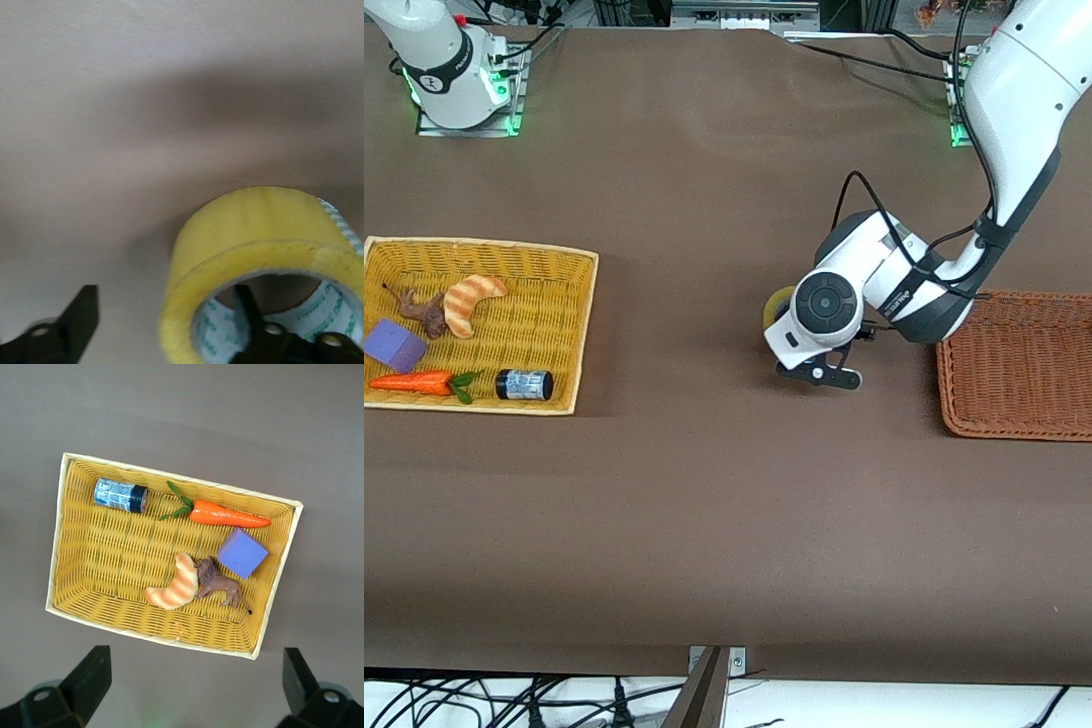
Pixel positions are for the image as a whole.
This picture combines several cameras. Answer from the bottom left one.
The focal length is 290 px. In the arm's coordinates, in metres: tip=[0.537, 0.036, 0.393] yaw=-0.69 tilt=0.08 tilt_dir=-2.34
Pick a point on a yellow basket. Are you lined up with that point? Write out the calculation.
Yellow basket: pixel (55, 553)
Spot straight below the gripper: (213, 539)
Offset right in the image ≈ -0.269 m
Offset up in the image ≈ -0.015 m
Image right, in the arm's axes = (cos(yaw), sin(yaw)) = (cos(-0.69), sin(-0.69)) = (0.771, -0.637)
Image up, in the arm's axes = (-sin(yaw), cos(yaw)) = (0.637, 0.771)
Move = offset right × image right + offset up × image up = -0.269 × (0.771, -0.637) + (-0.015) × (0.637, 0.771) = (-0.217, 0.160) m
Goal = tip + move = (0.537, 0.036) + (-0.217, 0.160) = (0.320, 0.196) m
Distance to move = √((-0.217)² + 0.160²) = 0.270 m
Lined up (within 0.02 m)? 0.270 ≥ 0.02, so no
